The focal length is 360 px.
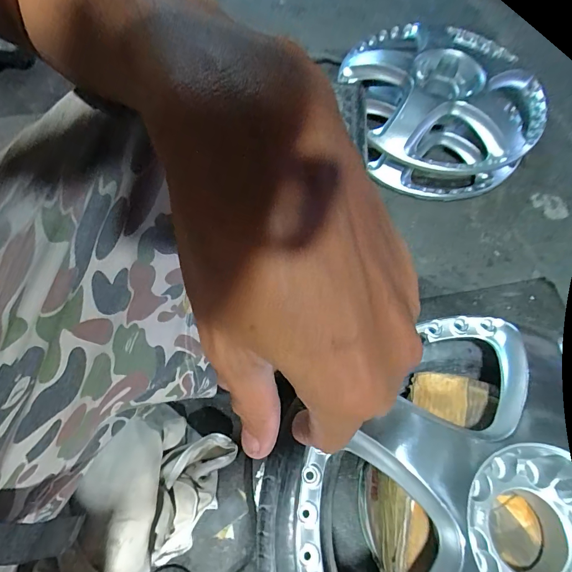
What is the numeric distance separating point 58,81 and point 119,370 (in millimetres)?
1007

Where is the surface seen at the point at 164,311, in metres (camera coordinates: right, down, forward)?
(-0.090, 0.019, 0.267)

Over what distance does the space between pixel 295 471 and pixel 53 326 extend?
12.96 inches

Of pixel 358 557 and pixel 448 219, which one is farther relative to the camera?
pixel 448 219

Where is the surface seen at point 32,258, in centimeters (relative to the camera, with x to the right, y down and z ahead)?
(-13.3, -1.5, 19.0)

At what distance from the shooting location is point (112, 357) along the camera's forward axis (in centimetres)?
23.9

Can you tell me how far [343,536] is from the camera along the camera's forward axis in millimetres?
540

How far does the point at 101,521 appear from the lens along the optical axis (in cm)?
43.4

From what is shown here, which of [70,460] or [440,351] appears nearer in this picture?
[70,460]

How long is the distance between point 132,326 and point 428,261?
622mm

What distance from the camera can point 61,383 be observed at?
210mm

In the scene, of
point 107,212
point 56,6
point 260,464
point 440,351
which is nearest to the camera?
point 56,6

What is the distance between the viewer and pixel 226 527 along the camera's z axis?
21.24 inches

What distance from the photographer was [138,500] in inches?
17.91

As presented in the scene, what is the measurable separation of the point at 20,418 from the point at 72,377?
0.101 feet

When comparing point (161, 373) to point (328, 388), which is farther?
point (161, 373)

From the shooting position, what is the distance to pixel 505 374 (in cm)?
40.9

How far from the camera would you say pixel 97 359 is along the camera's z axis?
224mm

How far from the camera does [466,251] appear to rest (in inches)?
28.68

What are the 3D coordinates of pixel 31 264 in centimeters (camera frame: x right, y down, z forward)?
(-13.3, -1.1, 19.0)

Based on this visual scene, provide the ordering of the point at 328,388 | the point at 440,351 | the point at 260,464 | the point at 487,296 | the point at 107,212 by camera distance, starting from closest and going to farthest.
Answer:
1. the point at 328,388
2. the point at 107,212
3. the point at 440,351
4. the point at 260,464
5. the point at 487,296

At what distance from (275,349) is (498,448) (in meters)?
0.343

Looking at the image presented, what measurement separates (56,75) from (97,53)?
1.014 meters
